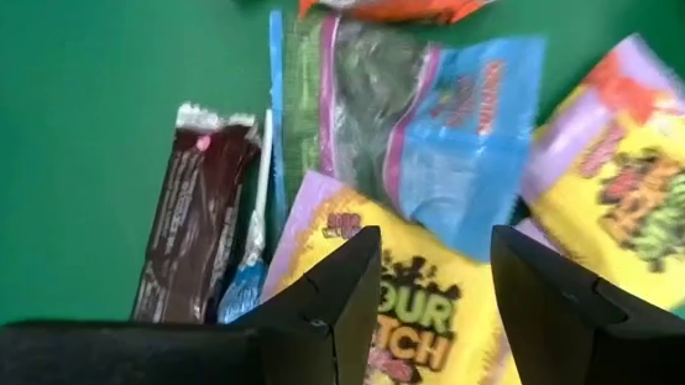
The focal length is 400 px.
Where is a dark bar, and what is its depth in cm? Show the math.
Position in the image: (189, 227)
Edge pixels: (156, 209), (237, 228)
Size in pixels = sqrt((237 - 156)^2 + (228 - 209)^2) = 83 px
Physical size: about 2.6 cm
Distance from the camera = focal length * physical size / size in pixels = 400 * 2.6 / 83 = 12.5 cm
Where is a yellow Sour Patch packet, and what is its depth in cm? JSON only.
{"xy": [407, 301], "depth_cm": 13.0}
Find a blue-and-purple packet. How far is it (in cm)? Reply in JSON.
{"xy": [438, 134], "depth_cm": 12.9}
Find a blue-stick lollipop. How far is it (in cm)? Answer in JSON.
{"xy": [254, 256], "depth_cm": 13.0}
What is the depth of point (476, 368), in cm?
12.9
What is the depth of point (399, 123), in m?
0.13
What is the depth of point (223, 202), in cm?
13.1
